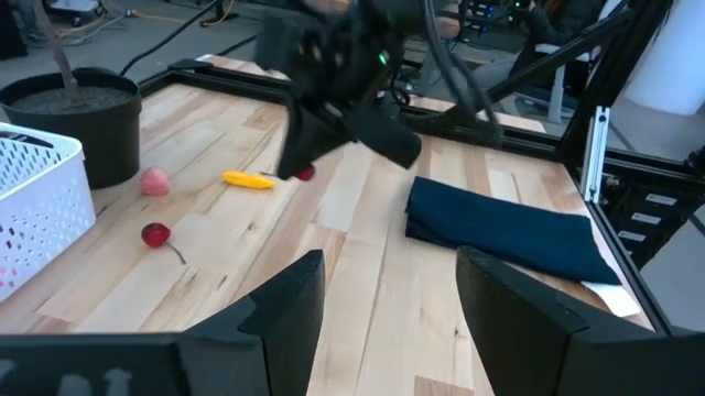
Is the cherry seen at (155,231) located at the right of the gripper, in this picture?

No

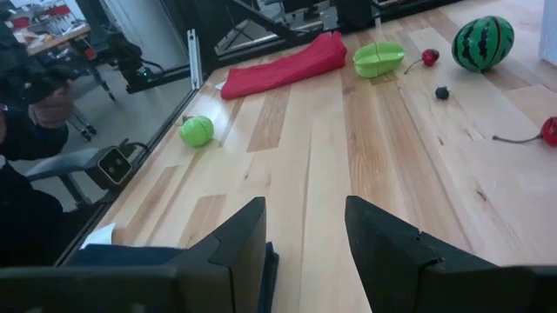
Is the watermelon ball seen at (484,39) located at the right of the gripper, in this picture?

Yes

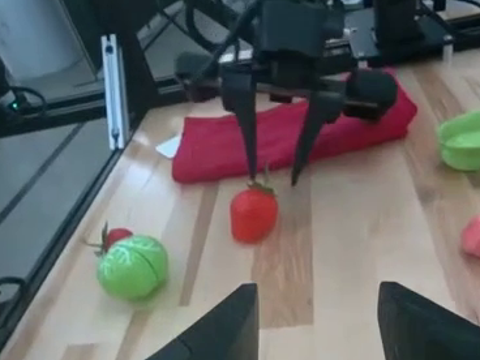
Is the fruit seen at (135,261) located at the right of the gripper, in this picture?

No

